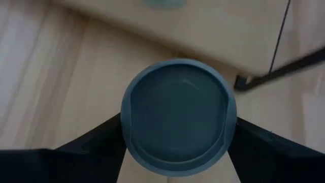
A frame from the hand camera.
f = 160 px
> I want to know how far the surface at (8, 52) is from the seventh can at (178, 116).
approximately 20.3 cm
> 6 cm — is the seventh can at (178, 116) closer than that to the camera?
no
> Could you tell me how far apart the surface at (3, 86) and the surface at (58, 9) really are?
approximately 10.2 cm
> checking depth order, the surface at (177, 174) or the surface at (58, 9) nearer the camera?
the surface at (177, 174)
